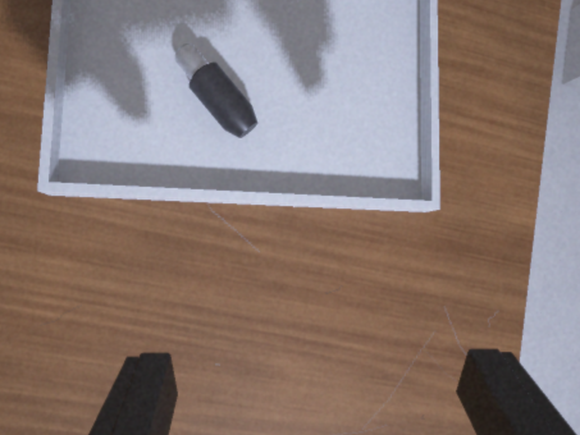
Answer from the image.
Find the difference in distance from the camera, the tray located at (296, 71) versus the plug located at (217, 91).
1.0 inches
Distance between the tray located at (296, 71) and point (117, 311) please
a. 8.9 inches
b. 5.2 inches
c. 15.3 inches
b.
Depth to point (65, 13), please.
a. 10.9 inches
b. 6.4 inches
b.
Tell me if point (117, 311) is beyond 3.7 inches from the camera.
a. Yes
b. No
a.
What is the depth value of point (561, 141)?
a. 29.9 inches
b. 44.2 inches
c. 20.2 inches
b.
